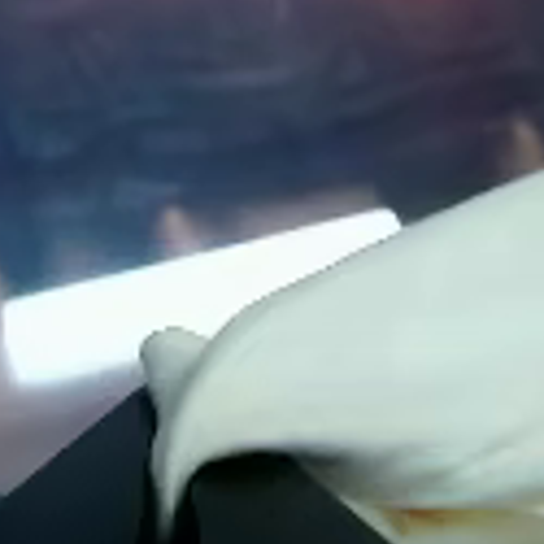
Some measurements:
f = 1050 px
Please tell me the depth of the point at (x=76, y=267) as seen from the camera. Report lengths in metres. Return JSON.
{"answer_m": 0.592}

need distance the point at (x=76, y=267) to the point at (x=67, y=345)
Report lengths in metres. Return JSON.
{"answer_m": 0.047}

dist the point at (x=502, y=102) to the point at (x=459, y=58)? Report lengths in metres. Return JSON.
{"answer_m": 0.042}

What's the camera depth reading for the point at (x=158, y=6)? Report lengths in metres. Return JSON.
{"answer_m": 0.665}

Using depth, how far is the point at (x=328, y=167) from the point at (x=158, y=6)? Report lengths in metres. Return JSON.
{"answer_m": 0.150}

